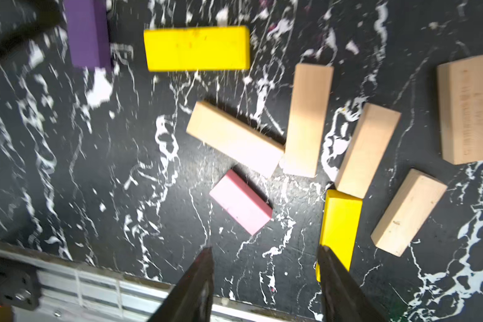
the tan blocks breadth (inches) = 1.2
